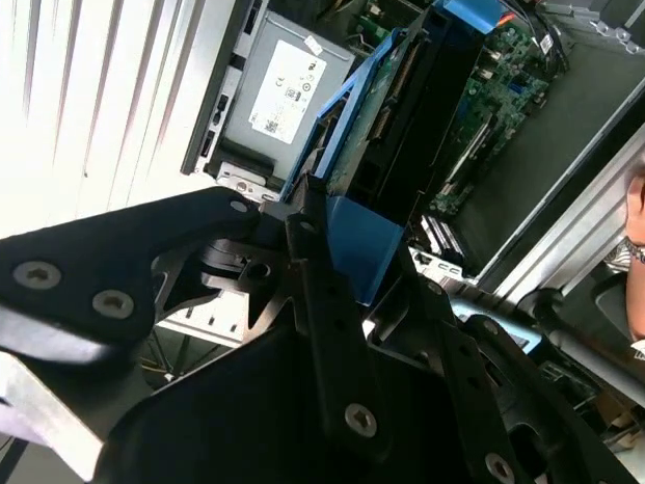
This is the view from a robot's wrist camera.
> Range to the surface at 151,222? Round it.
About 9 cm
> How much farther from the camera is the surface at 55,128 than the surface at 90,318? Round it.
About 46 cm
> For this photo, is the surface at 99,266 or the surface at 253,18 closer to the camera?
The surface at 99,266
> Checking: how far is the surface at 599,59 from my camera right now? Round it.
About 43 cm
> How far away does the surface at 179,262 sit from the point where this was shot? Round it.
About 9 cm
